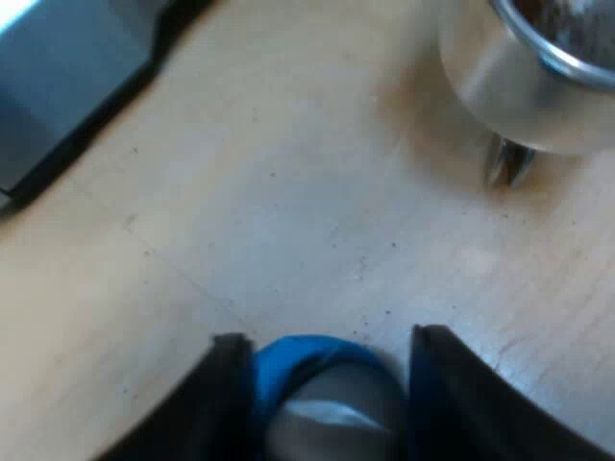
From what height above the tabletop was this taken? Approximately 16.4 cm
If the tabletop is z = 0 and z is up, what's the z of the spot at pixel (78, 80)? Approximately 2.8 cm
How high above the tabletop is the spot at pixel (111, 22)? Approximately 3.3 cm
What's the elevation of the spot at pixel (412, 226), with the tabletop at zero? Approximately 0.0 cm
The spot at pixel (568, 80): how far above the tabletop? Approximately 5.8 cm
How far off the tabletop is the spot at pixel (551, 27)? Approximately 4.6 cm
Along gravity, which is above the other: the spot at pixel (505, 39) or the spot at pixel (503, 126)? The spot at pixel (505, 39)
